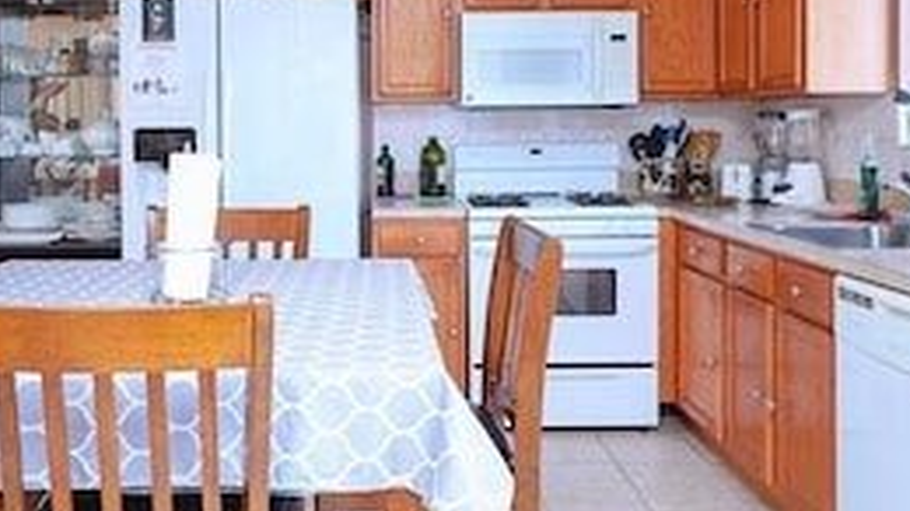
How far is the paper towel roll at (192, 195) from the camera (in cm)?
166.8
